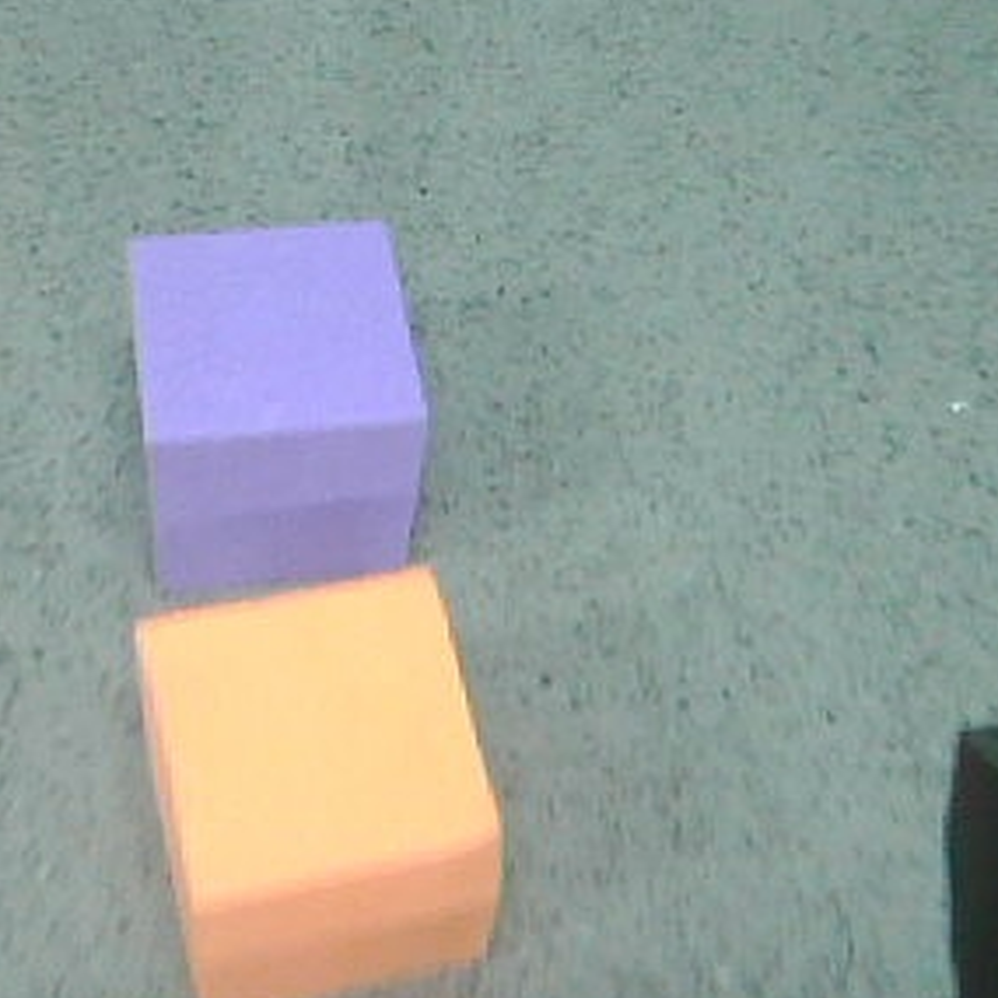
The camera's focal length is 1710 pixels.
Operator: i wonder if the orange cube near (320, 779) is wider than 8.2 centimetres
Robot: no
